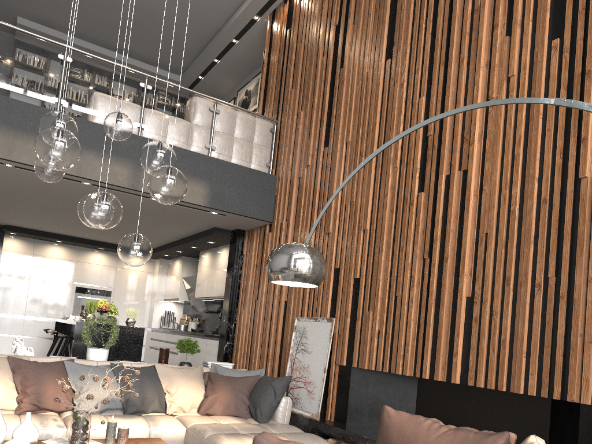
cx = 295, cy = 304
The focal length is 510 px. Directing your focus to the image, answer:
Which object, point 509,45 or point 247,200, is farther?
point 247,200

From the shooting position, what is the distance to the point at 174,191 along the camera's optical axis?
3077 millimetres

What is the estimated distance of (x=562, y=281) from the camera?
3.07m

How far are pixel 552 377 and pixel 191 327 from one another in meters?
7.27

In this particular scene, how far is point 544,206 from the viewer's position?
3.24 metres

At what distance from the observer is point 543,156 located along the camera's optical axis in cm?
331

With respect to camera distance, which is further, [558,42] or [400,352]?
[400,352]

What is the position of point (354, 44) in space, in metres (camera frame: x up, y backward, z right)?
(2.73, -5.33, 0.61)

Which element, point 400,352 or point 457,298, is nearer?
point 457,298

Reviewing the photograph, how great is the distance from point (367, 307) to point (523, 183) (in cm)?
172

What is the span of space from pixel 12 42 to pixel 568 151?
5.10m

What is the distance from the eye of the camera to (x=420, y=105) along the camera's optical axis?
171 inches

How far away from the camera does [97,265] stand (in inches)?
385

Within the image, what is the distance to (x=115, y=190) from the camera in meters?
5.64

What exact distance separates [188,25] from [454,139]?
5875mm

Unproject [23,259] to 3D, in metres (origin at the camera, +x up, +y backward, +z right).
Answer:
(0.80, -9.11, -4.91)

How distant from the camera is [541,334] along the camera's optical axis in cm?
317

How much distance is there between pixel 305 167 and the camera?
585 cm

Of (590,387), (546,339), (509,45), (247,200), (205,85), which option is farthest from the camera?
(205,85)

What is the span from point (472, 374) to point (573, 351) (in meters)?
0.74

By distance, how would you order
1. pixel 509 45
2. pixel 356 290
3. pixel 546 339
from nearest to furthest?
pixel 546 339, pixel 509 45, pixel 356 290

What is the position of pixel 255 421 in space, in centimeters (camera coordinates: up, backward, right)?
(-113, -488, -39)

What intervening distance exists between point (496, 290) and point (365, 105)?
2.57 m
